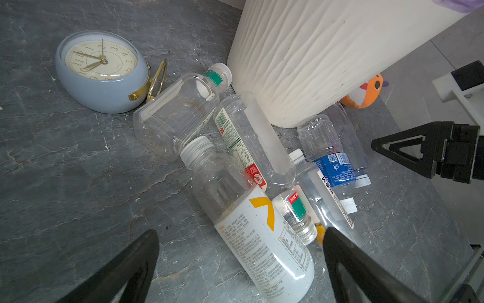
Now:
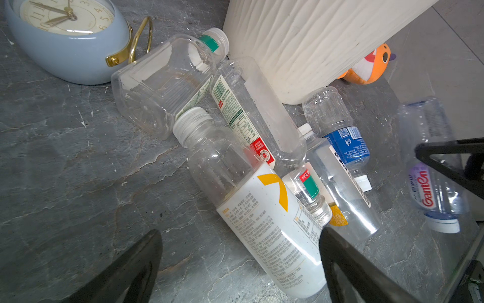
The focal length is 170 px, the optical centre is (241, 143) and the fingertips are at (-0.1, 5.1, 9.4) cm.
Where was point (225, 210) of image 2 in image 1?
[221, 227]
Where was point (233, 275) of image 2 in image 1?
[226, 285]
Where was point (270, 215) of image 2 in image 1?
[258, 233]
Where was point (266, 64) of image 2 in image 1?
[263, 95]
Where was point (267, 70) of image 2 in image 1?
[264, 99]
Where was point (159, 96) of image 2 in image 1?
[170, 128]
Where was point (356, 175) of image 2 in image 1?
[342, 198]
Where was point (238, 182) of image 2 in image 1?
[233, 202]
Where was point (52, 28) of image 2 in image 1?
[89, 72]
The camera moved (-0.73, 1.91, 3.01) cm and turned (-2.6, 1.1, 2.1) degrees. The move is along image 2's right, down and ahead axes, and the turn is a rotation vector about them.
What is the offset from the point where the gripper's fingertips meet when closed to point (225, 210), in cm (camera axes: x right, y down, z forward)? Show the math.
Match in image 1: (221, 227)
Lens distortion: small
Without the rotation = (221, 227) rotated by (2.6, -1.1, -2.1) degrees = (221, 218)
Parallax in y = 218 - 210 = 8 px, too small to triangulate
Depth ≈ 14.7 cm
Right of the camera ≈ -1.4 cm
Down from the camera ≈ 5.4 cm
From the fingertips = (right, down, depth) - fingertips = (-1.4, 5.4, 14.7) - (-0.1, 5.1, 9.4) = (-1.3, 0.3, 5.3) cm
Would the fingertips close on that exact spot? no
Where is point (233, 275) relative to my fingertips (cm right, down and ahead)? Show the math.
Match in image 1: (226, 285)
Lens distortion: small
Without the rotation = (226, 285) rotated by (2.6, -1.1, -2.1) degrees = (228, 273)
Parallax in x = 228 - 233 = -5 px, too small to triangulate
Depth ≈ 16.9 cm
Right of the camera ≈ -0.8 cm
Down from the camera ≈ 12.3 cm
From the fingertips = (right, down, depth) - fingertips = (-0.8, 12.3, 16.9) - (-0.1, 5.1, 9.4) = (-0.7, 7.2, 7.5) cm
Would the fingertips close on that exact spot? no
